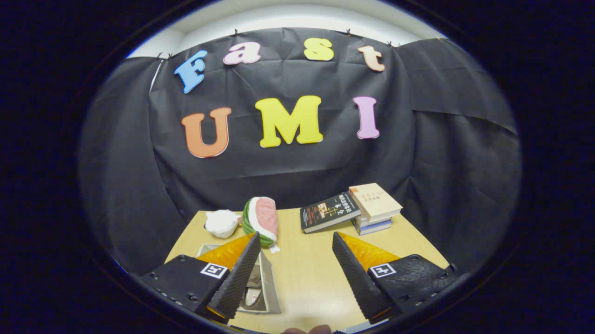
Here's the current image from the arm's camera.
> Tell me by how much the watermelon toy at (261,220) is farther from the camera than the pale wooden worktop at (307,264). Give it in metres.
0.108 metres
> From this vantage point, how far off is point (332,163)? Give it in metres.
0.880 metres
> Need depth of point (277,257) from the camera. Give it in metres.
0.472 metres
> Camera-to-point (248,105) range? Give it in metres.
0.726 metres
